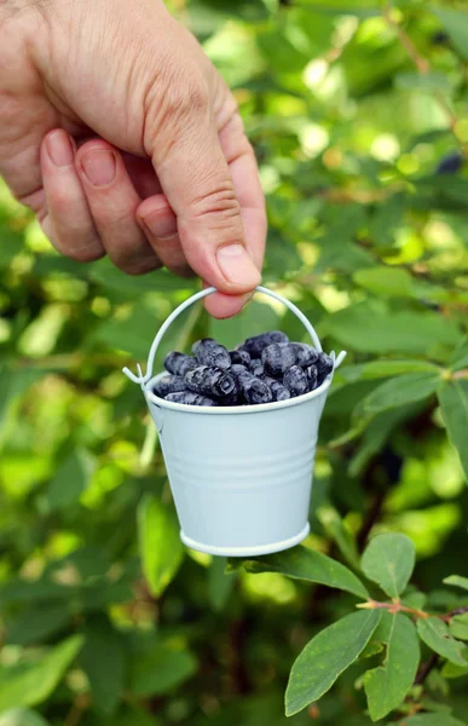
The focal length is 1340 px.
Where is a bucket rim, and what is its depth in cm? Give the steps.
Pixel: (234, 408)
Endpoints: (146, 398), (325, 391)
Apparent size = sqrt((325 - 146)**2 + (398 - 391)**2) = 179 px
Actual size ~ 5.7 cm
Distance = focal length * actual size / apparent size = 1340 * 5.7 / 179 = 42.7 cm
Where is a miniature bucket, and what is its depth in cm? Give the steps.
Pixel: (240, 461)
Endpoints: (208, 289), (256, 553)
Apparent size = sqrt((256 - 208)**2 + (553 - 289)**2) = 268 px
Actual size ~ 8.9 cm
Distance = focal length * actual size / apparent size = 1340 * 8.9 / 268 = 44.5 cm
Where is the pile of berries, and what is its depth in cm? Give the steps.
Pixel: (243, 372)
Endpoints: (156, 382), (331, 363)
Apparent size = sqrt((331 - 156)**2 + (382 - 363)**2) = 176 px
Actual size ~ 5.9 cm
Distance = focal length * actual size / apparent size = 1340 * 5.9 / 176 = 44.9 cm
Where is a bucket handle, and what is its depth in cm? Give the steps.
Pixel: (204, 294)
Endpoints: (122, 369), (306, 318)
Apparent size = sqrt((306 - 122)**2 + (369 - 318)**2) = 191 px
Actual size ~ 6.5 cm
Distance = focal length * actual size / apparent size = 1340 * 6.5 / 191 = 45.6 cm
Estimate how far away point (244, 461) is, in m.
0.439
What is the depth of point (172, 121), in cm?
51.0
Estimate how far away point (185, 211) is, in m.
0.518
